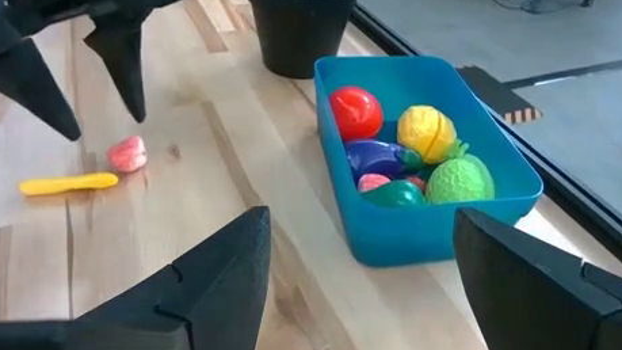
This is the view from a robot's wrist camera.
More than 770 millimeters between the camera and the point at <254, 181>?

no

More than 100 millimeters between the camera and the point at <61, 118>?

yes

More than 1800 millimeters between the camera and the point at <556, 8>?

yes

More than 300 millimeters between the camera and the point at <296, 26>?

yes

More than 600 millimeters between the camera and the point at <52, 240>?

no

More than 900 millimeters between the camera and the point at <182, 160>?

no

